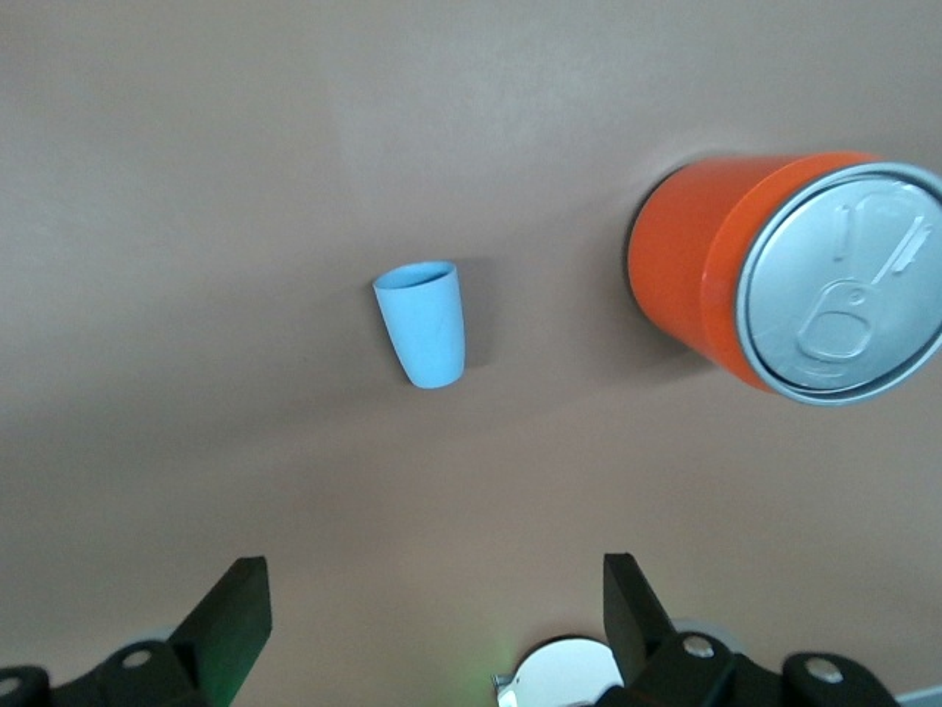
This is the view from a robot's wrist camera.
Direction to move the gripper sideways, away from the can at (x=792, y=268): left.
Decreasing the gripper's distance from the light blue cup at (x=420, y=293) requires a lateral move to the left.
